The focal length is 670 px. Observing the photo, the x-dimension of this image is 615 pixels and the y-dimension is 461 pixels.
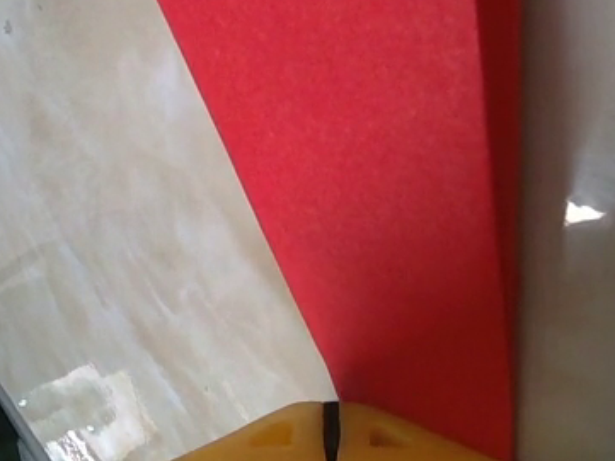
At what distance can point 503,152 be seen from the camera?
6.1cm

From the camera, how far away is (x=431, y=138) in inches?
2.57

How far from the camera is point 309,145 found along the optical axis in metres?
0.08

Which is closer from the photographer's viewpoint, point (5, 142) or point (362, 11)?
point (362, 11)

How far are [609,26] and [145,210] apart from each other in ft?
0.31

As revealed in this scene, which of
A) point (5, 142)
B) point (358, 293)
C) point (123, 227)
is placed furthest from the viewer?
point (5, 142)

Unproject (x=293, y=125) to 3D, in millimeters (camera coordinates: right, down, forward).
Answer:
(-2, -13, 81)

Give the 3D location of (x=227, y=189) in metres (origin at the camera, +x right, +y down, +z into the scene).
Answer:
(-0.012, -0.006, 0.102)

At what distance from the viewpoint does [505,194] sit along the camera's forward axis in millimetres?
62

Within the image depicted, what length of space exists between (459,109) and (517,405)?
3.2cm

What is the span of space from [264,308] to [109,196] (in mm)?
51

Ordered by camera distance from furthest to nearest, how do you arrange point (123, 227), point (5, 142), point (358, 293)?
point (5, 142)
point (123, 227)
point (358, 293)

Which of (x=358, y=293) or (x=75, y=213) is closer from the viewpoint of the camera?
(x=358, y=293)

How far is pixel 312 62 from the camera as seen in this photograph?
0.07 m

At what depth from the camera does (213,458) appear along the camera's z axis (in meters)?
0.08

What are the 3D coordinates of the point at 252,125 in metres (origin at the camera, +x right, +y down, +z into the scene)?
(-0.007, -0.014, 0.088)

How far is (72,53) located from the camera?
5.13 inches

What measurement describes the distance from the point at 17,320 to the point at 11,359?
0.04 metres

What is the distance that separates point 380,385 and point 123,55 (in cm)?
7.0

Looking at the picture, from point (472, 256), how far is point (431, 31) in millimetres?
22

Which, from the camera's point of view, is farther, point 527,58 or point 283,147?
point 283,147

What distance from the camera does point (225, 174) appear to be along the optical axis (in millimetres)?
101

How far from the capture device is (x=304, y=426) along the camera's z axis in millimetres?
84
